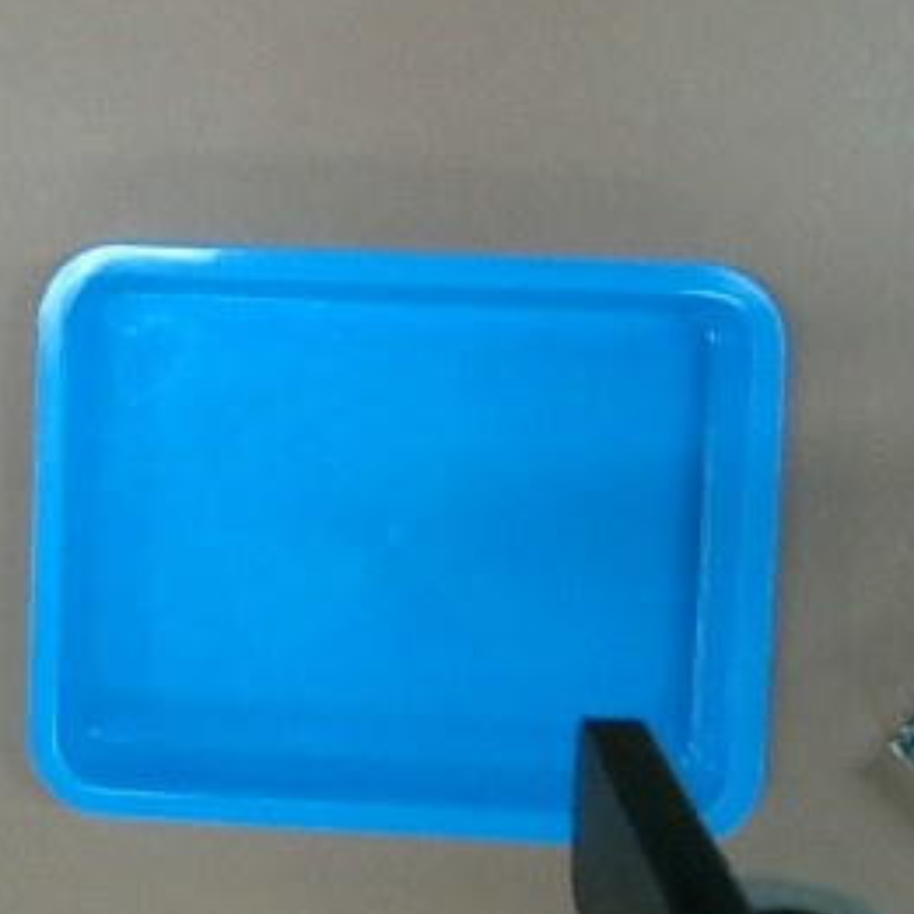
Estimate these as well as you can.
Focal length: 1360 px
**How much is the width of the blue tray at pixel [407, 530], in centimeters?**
About 33.5 centimeters across.

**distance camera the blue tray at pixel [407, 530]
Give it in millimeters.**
The depth is 638 millimeters.

